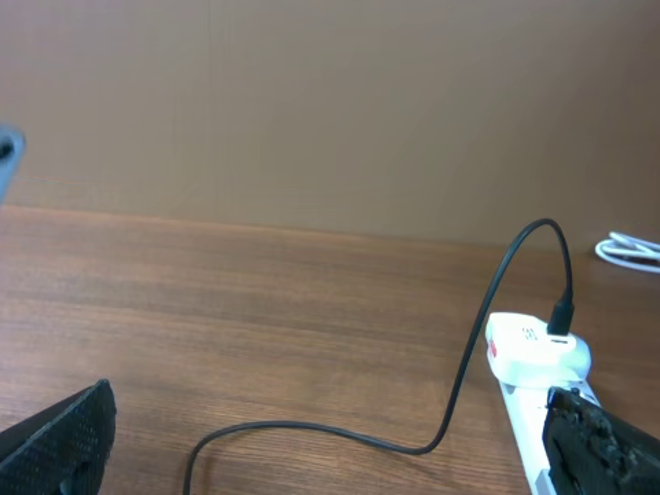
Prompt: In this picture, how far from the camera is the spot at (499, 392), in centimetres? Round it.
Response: 37 cm

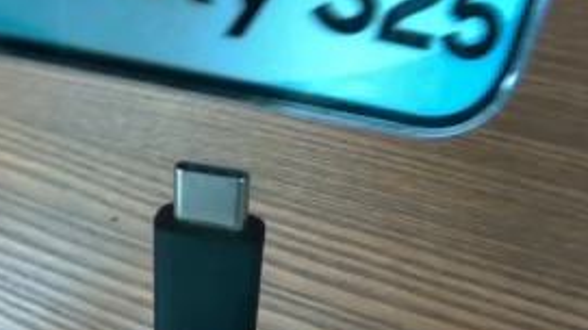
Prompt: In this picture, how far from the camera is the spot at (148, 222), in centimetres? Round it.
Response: 29 cm

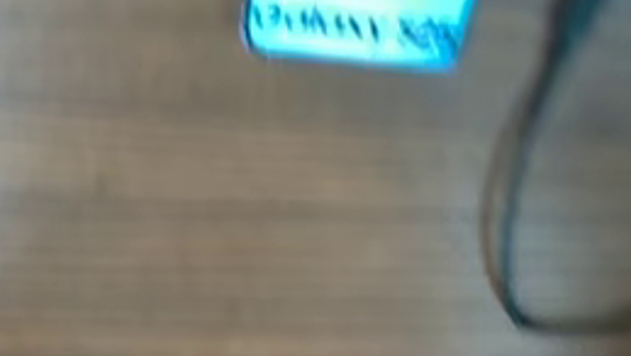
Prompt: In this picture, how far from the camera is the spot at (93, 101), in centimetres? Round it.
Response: 25 cm

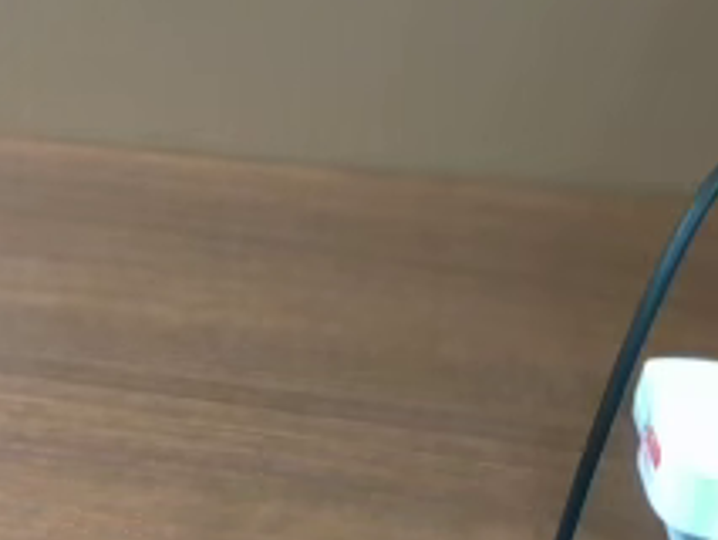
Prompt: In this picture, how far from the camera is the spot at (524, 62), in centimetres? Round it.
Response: 62 cm

